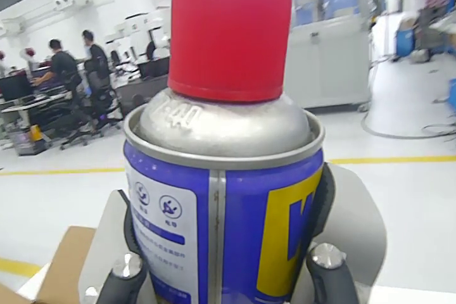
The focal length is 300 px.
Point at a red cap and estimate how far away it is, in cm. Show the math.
Position in the image: (228, 26)
Edges: (171, 35), (286, 46)
Size in pixels = sqrt((286 - 171)^2 + (46 - 35)^2) = 116 px
Physical size: about 3.1 cm
Depth = focal length * physical size / size in pixels = 300 * 3.1 / 116 = 8.0 cm
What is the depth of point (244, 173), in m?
0.08
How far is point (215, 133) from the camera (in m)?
0.08
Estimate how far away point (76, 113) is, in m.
3.88
